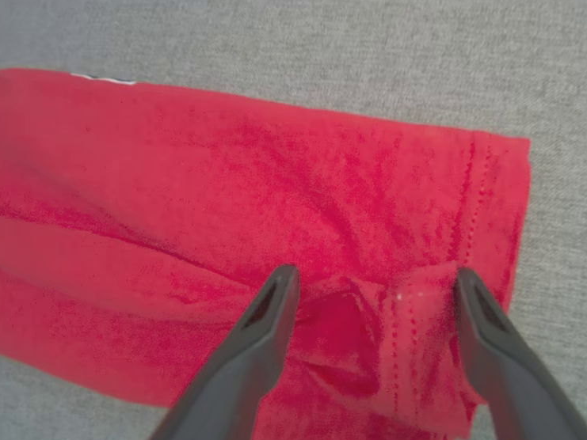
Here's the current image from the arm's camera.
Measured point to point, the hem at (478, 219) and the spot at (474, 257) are 1.2 cm apart.
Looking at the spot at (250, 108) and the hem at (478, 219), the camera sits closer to the hem at (478, 219).
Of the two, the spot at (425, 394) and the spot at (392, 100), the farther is the spot at (392, 100).
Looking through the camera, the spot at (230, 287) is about 13.8 cm away.
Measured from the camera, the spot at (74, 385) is 16.1 cm away.
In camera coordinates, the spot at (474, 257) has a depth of 10.9 cm.
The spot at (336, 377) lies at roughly 11.7 cm from the camera.
